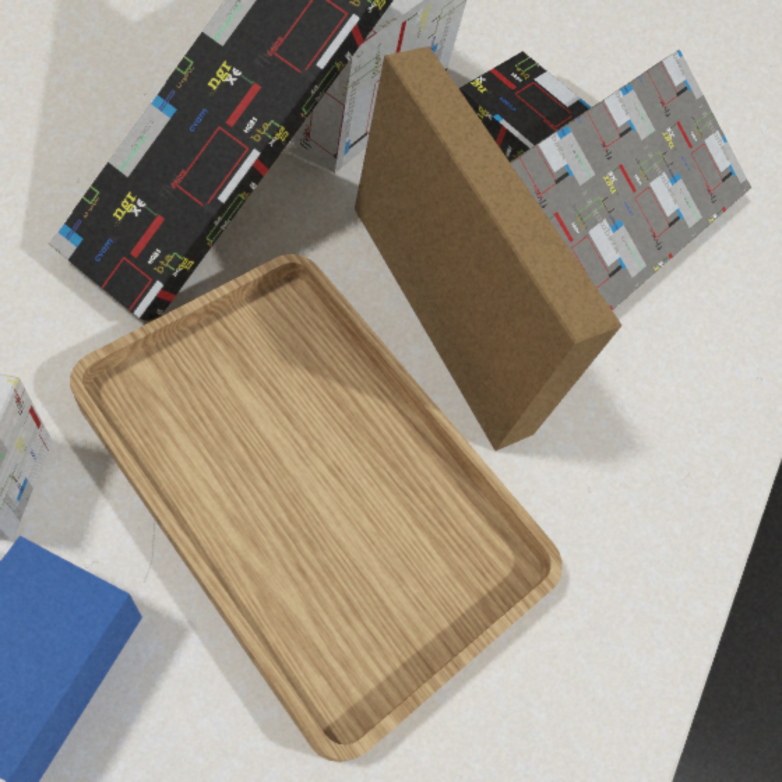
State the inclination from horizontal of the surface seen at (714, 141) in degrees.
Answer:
26°.
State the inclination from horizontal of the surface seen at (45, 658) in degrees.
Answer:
0°.
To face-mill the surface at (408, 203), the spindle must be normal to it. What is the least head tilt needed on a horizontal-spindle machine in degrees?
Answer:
0°.
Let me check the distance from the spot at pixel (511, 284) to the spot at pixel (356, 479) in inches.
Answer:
3.9 inches.
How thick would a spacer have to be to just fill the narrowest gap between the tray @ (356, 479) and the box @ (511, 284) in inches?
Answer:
0.6 inches.
